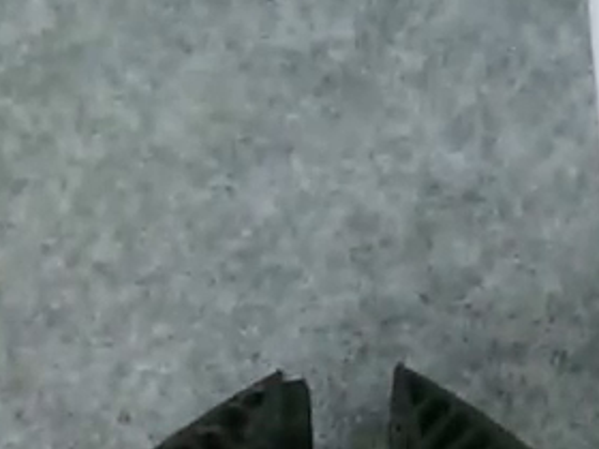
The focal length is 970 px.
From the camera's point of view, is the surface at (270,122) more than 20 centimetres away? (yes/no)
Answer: no
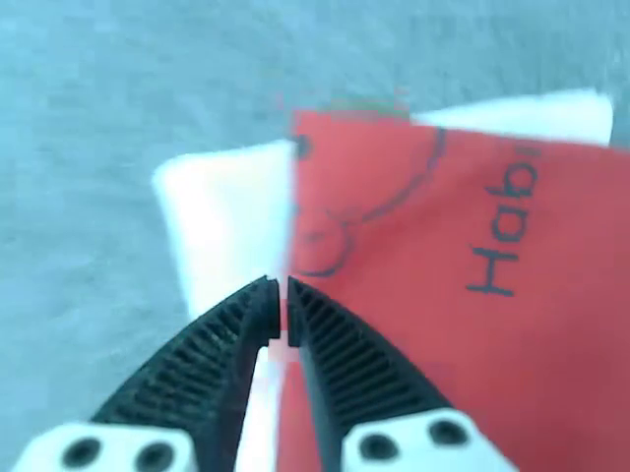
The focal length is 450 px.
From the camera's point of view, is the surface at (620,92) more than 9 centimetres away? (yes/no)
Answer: yes
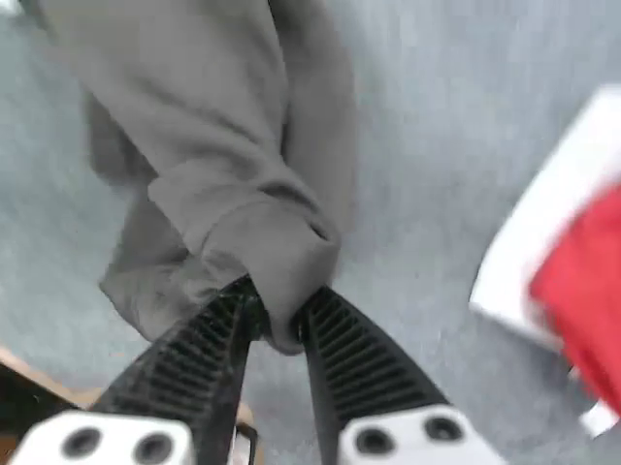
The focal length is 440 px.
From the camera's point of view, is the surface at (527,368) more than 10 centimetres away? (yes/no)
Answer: yes
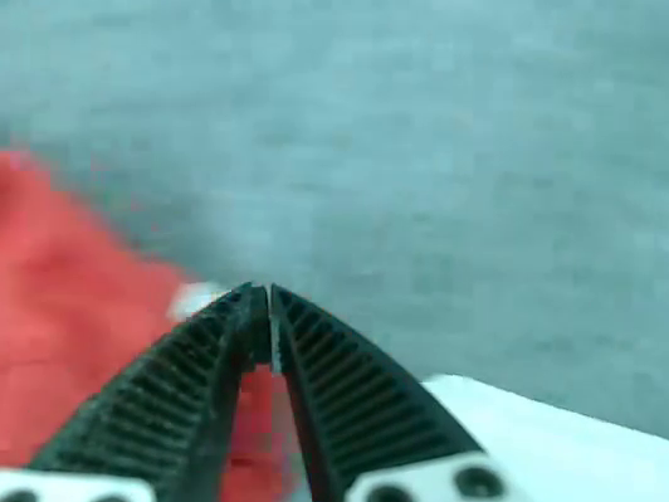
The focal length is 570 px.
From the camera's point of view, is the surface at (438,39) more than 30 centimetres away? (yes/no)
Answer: no
